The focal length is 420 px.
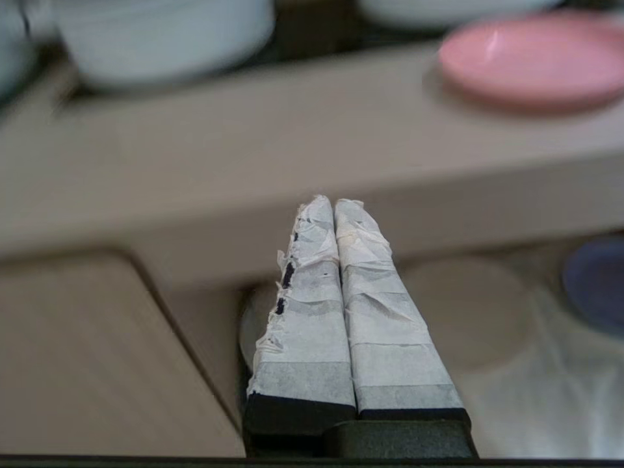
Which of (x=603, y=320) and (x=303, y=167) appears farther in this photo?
(x=603, y=320)

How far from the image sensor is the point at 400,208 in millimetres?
372

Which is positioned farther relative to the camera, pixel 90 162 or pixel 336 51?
pixel 336 51

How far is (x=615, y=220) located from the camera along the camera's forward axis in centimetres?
41.5

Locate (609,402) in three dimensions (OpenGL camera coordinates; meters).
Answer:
(0.467, -0.265, -0.671)

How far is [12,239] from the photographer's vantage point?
369mm

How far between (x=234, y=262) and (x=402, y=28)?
0.427 metres

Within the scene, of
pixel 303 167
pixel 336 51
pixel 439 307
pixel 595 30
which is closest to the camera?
pixel 303 167

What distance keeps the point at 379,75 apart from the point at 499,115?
0.158m

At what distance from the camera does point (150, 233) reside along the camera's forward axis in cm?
37.0

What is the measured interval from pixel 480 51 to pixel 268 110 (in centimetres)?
25.8

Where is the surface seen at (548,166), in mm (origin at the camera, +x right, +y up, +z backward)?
(192, 55, -349)

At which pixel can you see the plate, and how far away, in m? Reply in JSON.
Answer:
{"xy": [547, 60], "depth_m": 0.479}

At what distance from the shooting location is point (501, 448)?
69.5cm

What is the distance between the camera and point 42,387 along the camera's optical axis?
1.695ft

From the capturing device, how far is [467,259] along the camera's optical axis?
0.794 meters

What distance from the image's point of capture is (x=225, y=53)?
56.3cm
